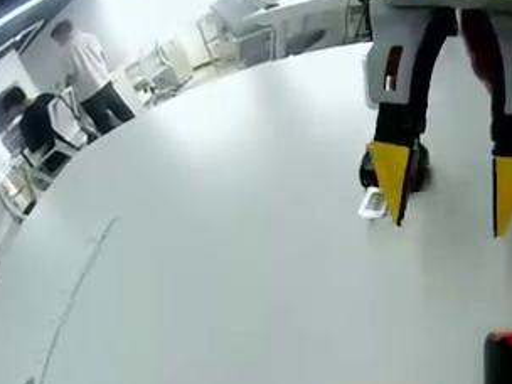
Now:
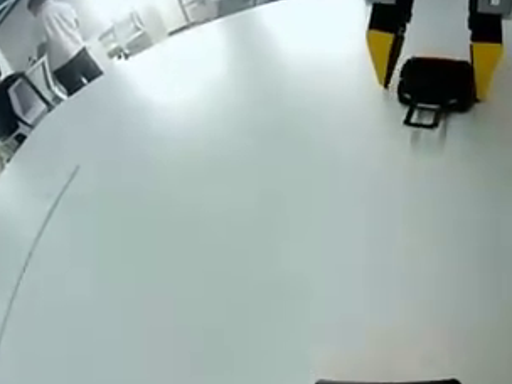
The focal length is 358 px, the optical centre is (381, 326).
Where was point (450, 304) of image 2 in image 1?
[414, 357]
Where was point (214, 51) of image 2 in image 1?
[240, 105]
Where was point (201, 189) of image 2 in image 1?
[225, 247]
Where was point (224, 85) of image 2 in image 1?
[248, 145]
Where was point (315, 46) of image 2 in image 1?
[329, 109]
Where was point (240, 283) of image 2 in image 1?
[254, 332]
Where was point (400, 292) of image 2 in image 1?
[375, 346]
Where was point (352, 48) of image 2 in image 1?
[361, 113]
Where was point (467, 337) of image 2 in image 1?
out of view
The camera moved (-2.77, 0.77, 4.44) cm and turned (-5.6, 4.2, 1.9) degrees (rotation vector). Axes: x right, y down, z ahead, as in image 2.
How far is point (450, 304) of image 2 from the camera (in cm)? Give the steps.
In image 1: (414, 357)
Lens distortion: small
Without the rotation = (414, 357) rotated by (5.6, -4.2, -1.9) degrees = (388, 321)
Shift in x = 388 - 450 = -62 px
Pixels from centre = 388 - 381 = 7 px
Depth = (focal length * move right - pixels from centre * move ahead) / shift = (358 * (-2.77) - 7 * 4.44) / (-62) = (-991.66 - 31.08) / (-62) = -1022.74 / (-62) = 16.5 cm
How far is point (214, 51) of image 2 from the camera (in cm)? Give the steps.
In image 1: (240, 105)
Lens distortion: too large to triangulate
Depth ~ 33.5 cm
